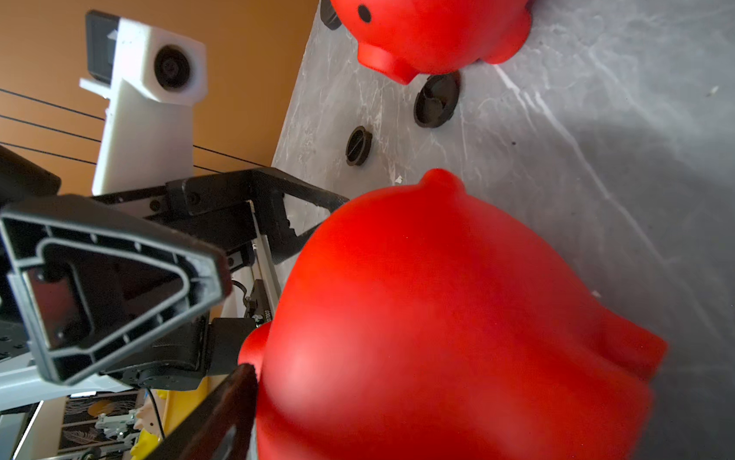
Looking through the camera, the black plug disc at (x=436, y=100) is about 18.6 cm away.
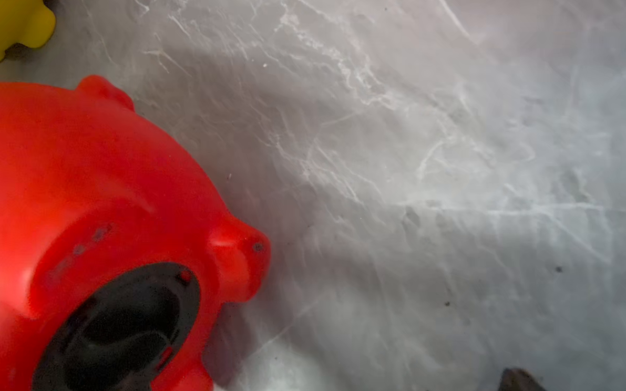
Looking through the camera, the surface at (x=24, y=215) is about 7.4 cm away.
